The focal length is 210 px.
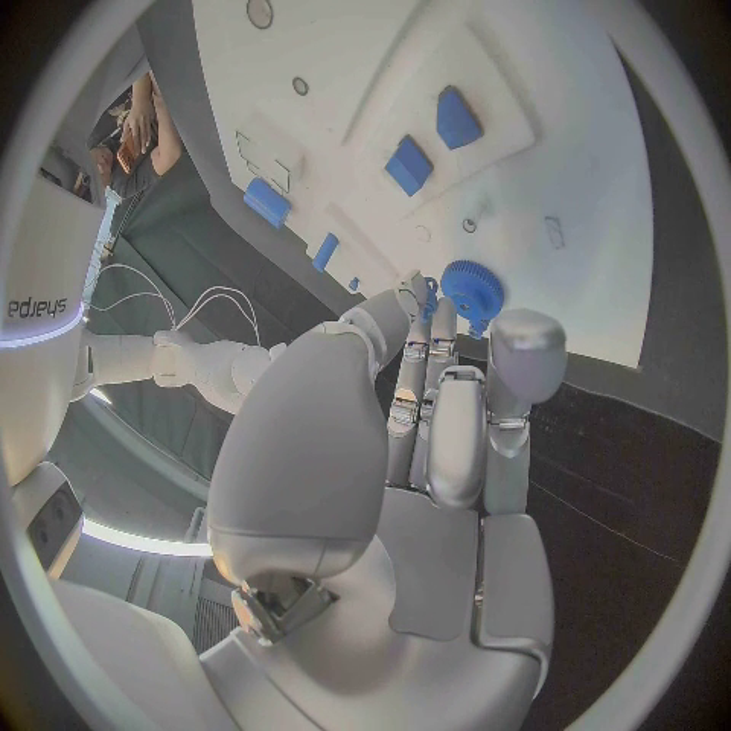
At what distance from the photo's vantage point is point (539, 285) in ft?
0.388

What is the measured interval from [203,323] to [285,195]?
1.197 m

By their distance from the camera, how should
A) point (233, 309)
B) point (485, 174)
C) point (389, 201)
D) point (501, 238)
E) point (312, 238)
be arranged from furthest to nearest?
point (233, 309) > point (312, 238) > point (389, 201) > point (501, 238) > point (485, 174)

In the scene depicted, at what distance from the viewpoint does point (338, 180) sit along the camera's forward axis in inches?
6.34

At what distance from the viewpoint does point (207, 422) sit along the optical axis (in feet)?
3.563

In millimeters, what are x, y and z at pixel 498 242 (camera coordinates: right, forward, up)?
(89, 117, 69)

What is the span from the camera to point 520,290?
0.136 m

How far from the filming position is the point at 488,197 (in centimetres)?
9.7

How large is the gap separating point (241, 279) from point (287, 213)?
1242 mm

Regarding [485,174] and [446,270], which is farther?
[446,270]

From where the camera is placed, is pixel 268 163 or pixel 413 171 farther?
pixel 268 163

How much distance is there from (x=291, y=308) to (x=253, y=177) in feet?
3.819

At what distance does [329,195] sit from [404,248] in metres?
0.093

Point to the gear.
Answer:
[472,291]

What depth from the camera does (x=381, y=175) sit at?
129 mm

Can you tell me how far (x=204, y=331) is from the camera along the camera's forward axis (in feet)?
3.337

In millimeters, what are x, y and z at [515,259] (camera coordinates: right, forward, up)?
(103, 118, 61)

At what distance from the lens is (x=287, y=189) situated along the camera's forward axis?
0.180 m
